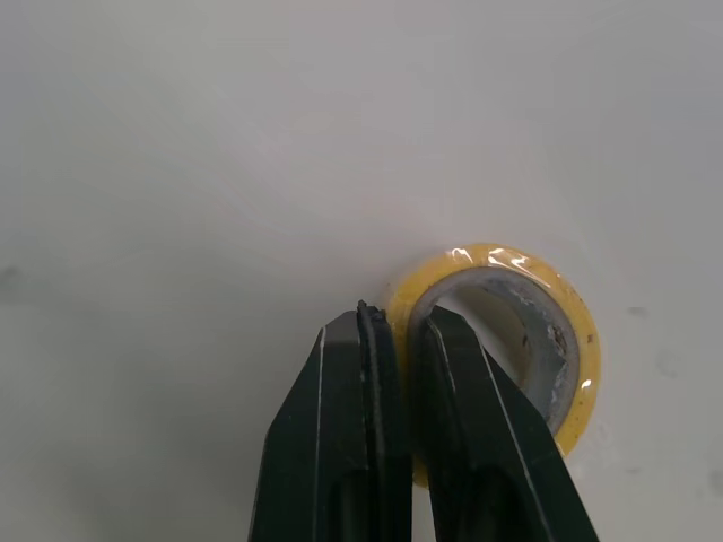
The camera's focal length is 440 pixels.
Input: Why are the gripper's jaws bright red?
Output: The jaws aren't bright red; they are dark, almost black.
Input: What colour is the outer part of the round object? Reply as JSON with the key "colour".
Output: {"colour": "yellow"}
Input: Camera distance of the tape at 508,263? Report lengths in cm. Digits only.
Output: 9.2
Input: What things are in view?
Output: A roll of tape, a pair of gripper jaws and a pale surface are in view.
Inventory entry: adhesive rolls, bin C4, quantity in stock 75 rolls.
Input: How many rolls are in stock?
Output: 75 rolls
